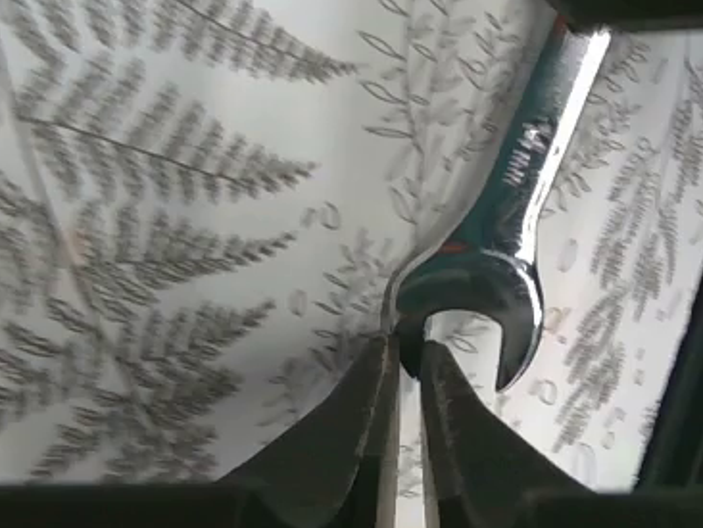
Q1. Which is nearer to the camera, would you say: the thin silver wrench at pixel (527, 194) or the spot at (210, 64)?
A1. The spot at (210, 64) is closer.

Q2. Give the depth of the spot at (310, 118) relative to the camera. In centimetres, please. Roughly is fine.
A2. 12 cm, roughly.

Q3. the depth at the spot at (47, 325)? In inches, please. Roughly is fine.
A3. 5 in or so.

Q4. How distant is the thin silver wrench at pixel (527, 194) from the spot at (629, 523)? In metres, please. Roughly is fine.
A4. Approximately 0.12 m.

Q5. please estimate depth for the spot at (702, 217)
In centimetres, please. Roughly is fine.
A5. Roughly 20 cm from the viewpoint.

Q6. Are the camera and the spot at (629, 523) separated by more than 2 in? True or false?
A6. False.

